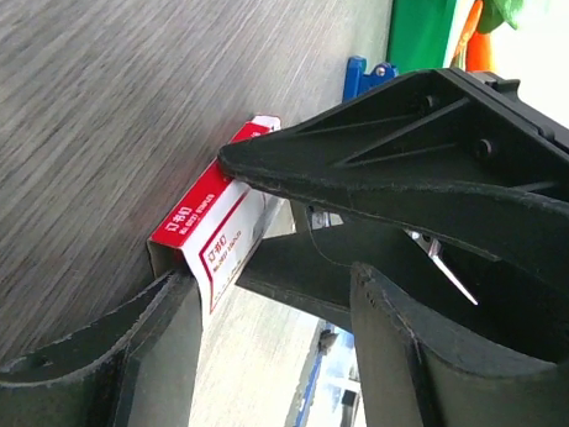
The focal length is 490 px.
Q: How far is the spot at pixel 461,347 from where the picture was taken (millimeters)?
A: Maybe 80 mm.
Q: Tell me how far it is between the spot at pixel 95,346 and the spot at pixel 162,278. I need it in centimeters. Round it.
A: ~4 cm
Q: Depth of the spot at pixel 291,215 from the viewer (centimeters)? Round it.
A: It's 27 cm away.
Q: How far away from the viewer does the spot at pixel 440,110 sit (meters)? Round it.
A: 0.15 m, roughly.
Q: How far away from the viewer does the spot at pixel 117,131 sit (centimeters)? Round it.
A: I'd say 11 cm.
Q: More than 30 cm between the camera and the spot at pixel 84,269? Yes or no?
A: no
